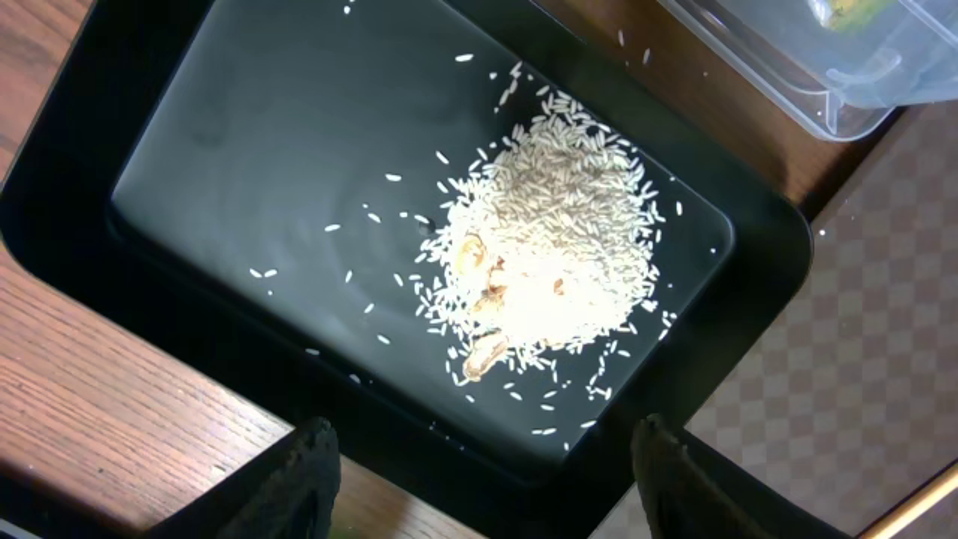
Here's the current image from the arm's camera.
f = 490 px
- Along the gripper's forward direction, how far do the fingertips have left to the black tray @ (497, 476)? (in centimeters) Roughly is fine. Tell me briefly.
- Roughly 10 cm.
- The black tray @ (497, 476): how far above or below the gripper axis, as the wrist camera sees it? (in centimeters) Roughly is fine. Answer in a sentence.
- Shift 13 cm down to line up.
